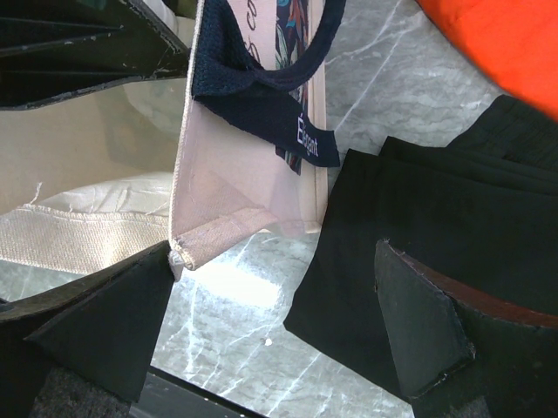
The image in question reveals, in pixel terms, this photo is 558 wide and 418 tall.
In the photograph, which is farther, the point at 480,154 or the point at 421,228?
the point at 421,228

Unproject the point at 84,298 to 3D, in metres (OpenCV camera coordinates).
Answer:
(-0.052, 0.023, 0.087)

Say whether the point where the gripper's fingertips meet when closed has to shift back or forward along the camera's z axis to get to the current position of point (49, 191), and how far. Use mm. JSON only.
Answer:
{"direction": "forward", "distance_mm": 46}

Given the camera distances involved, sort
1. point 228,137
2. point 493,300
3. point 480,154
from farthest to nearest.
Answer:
point 480,154 > point 228,137 > point 493,300

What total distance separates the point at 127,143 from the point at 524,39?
13.74 inches

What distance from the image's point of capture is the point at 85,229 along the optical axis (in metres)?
0.157

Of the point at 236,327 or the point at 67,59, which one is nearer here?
the point at 67,59

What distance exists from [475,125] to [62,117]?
307 millimetres

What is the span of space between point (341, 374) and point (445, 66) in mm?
318

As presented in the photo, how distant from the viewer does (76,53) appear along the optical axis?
124mm

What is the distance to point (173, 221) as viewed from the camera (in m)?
0.115

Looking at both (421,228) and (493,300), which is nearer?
(493,300)

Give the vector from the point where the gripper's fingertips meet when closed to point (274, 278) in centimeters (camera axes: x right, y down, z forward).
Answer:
(-0.6, 5.5, 20.6)

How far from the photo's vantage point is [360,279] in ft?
1.046

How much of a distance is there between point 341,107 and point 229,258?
7.74 inches

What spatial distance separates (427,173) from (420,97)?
9.0 cm

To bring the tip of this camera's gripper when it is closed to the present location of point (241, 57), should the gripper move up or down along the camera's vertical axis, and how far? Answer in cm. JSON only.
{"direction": "up", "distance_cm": 7.2}

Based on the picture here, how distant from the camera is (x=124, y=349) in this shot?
10.5 cm

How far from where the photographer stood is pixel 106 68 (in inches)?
5.35

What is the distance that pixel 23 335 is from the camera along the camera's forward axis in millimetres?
67

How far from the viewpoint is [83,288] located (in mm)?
93

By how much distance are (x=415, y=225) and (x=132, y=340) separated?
0.835ft

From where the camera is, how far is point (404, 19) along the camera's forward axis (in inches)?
13.55

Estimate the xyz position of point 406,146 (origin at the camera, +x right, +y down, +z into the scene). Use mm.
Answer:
(112, -56, 315)

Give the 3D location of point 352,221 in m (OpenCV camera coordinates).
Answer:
(0.064, 0.014, 0.327)

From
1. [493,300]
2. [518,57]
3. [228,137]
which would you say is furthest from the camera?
[518,57]

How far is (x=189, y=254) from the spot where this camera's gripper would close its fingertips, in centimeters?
4.5
